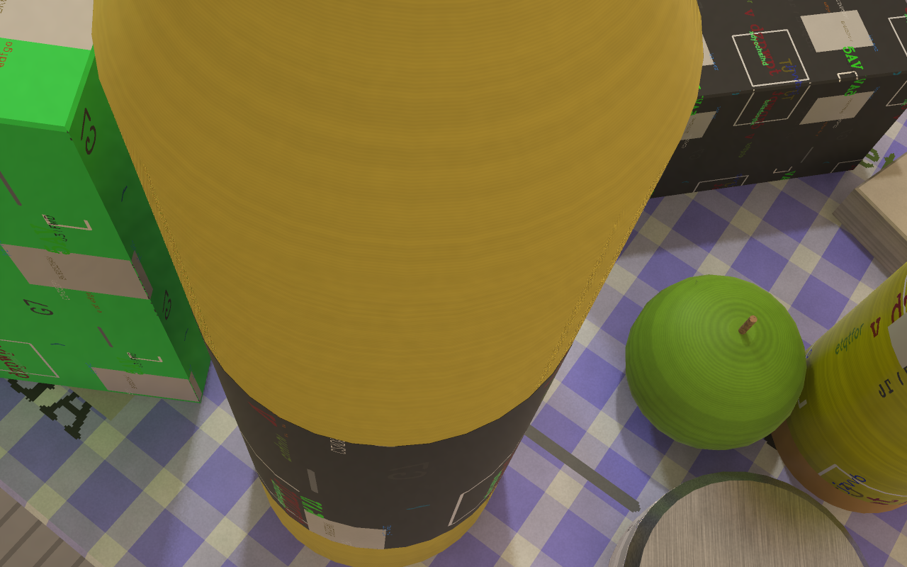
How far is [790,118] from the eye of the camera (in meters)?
0.365

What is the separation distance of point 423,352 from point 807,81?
0.838 ft

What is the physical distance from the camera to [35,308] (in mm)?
281

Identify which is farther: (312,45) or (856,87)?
(856,87)

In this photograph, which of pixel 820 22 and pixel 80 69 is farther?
pixel 820 22

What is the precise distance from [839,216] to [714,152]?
70mm

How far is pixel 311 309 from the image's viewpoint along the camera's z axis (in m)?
0.133

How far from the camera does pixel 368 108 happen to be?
0.348 feet

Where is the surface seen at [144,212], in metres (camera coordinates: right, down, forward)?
(-0.081, -0.019, 0.249)

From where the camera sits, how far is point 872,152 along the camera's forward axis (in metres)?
0.424

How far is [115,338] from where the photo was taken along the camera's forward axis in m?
0.296

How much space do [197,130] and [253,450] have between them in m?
0.150

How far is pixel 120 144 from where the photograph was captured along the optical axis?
224 mm

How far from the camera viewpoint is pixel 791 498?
12.44 inches

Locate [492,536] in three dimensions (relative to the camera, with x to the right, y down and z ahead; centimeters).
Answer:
(1.4, 8.9, 33.7)

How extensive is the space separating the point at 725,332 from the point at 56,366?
8.93 inches

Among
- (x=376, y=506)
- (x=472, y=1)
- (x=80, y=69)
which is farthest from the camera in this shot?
(x=376, y=506)

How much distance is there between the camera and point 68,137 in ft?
0.635

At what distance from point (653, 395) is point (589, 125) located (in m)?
0.224

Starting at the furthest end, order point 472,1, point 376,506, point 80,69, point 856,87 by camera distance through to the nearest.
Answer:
1. point 856,87
2. point 376,506
3. point 80,69
4. point 472,1

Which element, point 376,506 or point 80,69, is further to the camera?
point 376,506

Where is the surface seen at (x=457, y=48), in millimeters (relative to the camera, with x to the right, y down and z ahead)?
(0, -25, 102)

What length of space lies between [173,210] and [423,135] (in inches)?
1.64
